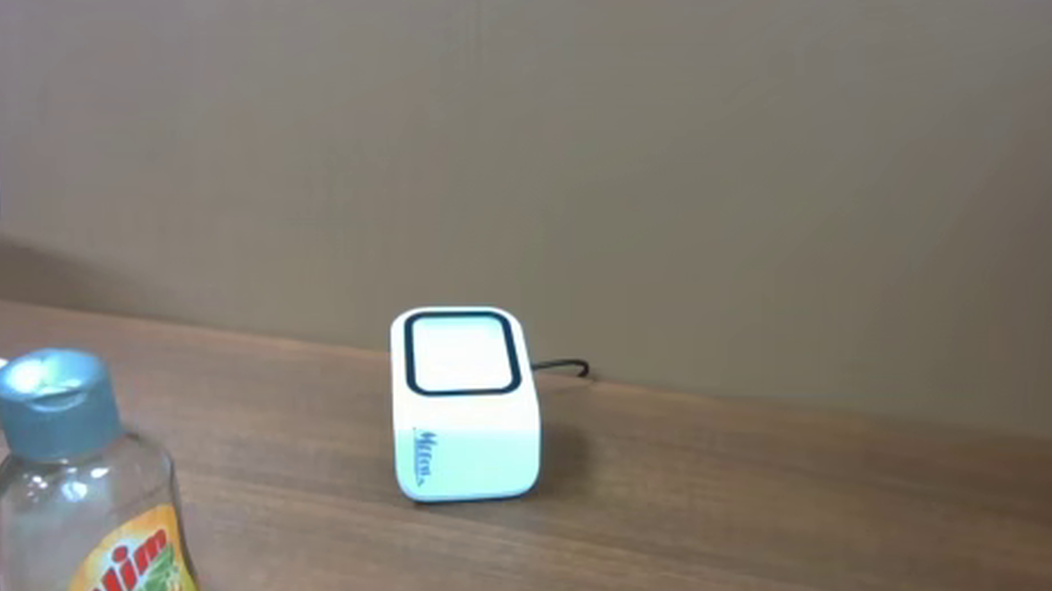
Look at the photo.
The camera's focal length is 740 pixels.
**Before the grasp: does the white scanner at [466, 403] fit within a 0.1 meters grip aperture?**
yes

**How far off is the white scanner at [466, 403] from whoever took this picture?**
44.8 centimeters or so.

